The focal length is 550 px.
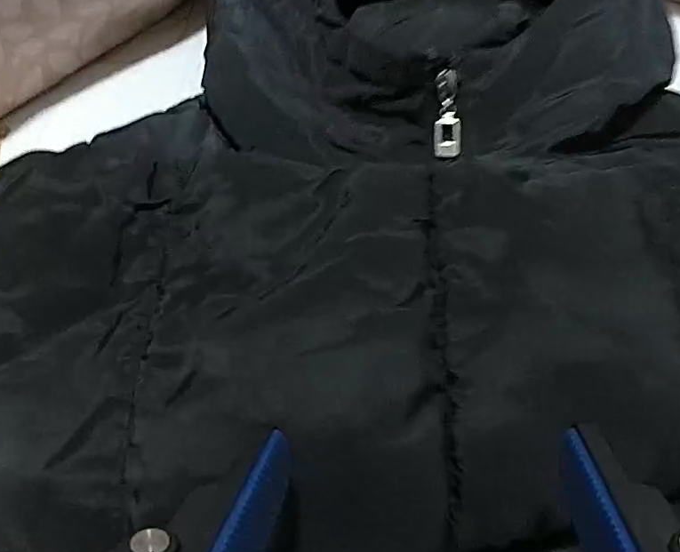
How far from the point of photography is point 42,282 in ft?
0.566

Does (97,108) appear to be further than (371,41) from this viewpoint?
Yes

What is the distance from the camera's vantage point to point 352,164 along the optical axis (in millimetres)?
237

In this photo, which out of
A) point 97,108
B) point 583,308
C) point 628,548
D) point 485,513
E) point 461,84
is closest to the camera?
point 628,548

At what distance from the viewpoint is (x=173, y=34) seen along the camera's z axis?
378 mm

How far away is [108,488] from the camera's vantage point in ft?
0.456

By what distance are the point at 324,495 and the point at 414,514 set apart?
0.025 m

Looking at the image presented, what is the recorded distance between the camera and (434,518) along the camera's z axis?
13.8cm

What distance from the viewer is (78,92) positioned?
13.36 inches

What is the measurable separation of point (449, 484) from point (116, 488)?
95 mm

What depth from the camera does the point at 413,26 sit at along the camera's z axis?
277mm

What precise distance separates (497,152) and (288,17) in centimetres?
13.4

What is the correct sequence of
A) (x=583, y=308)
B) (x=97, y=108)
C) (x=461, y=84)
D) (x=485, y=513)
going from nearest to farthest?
(x=485, y=513) → (x=583, y=308) → (x=461, y=84) → (x=97, y=108)

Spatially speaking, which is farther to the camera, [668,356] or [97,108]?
[97,108]

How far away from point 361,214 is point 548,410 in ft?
0.290

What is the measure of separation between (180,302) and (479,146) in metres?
0.152

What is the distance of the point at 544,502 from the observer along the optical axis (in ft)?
0.454

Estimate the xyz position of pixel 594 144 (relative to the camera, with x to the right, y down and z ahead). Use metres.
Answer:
(0.120, -0.065, 0.237)

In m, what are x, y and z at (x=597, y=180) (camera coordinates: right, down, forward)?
(0.102, -0.039, 0.199)

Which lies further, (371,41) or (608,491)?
(371,41)

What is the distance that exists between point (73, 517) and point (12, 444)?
1.32 inches

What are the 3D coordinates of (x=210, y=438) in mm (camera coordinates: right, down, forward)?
(-37, 45, 145)

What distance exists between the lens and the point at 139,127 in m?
0.255
